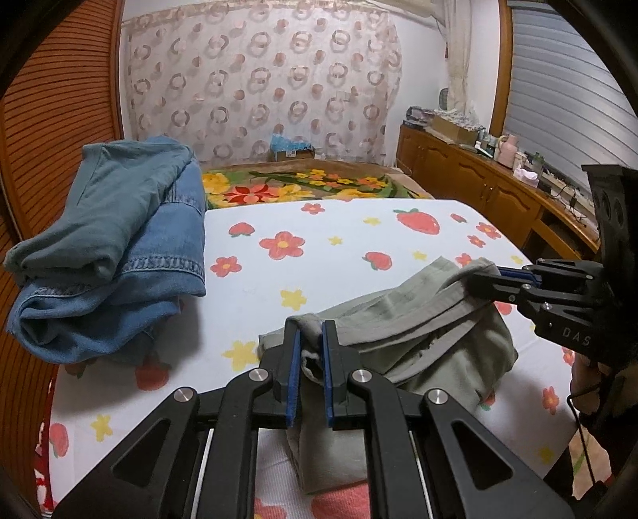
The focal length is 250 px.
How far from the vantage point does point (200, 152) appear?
5.629 feet

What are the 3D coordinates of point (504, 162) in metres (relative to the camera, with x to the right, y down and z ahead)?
(1.334, -0.738, 1.220)

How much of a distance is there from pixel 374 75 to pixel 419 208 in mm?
1910

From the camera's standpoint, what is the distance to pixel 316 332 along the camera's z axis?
0.11 meters

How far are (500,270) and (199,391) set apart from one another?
253 mm

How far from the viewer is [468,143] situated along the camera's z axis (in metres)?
1.40

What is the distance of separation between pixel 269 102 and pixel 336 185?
109.0cm

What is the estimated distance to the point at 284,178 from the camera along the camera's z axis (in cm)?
115.2

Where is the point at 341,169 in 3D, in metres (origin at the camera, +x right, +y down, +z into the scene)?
(0.159, -0.545, 1.289)

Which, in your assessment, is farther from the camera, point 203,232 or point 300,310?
point 300,310

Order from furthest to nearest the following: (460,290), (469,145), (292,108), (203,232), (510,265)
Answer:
(292,108)
(469,145)
(510,265)
(203,232)
(460,290)

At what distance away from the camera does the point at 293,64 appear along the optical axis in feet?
4.64

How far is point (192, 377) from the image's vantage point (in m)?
0.16

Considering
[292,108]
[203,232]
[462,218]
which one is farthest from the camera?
[292,108]

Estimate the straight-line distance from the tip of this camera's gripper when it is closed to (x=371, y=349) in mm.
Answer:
36

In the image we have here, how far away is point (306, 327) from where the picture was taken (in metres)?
0.11

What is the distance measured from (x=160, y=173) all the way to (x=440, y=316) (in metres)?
0.25

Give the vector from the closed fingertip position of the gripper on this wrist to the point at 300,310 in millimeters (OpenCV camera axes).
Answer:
(-11, 3, 93)

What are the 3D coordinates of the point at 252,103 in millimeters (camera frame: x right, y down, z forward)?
(-462, -1267, 1564)

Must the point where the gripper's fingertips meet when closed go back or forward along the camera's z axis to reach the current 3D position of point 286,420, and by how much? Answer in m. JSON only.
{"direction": "back", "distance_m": 0.065}

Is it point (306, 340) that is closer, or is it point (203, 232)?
point (306, 340)

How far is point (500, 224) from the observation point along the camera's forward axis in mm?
1155

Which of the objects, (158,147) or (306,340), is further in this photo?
(158,147)

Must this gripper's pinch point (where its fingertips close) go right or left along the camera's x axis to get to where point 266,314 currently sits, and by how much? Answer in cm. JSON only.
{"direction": "left", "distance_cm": 4.1}

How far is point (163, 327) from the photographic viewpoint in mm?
193

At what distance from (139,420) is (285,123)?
204.5 cm

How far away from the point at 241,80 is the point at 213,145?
58.3 cm
